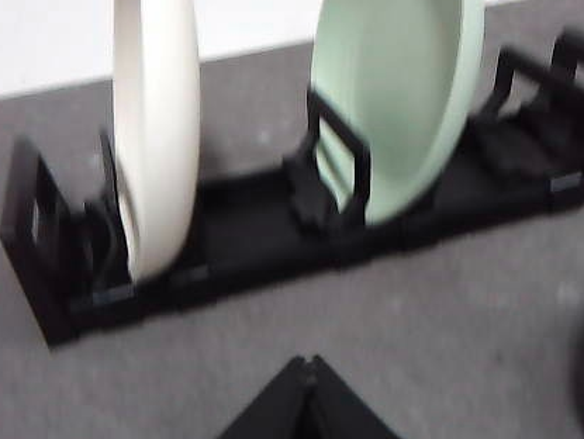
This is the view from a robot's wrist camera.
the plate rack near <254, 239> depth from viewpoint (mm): 422
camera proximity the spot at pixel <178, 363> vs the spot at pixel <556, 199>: spot at pixel <178, 363>
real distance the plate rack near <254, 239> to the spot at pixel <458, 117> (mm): 165
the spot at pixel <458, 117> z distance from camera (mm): 312
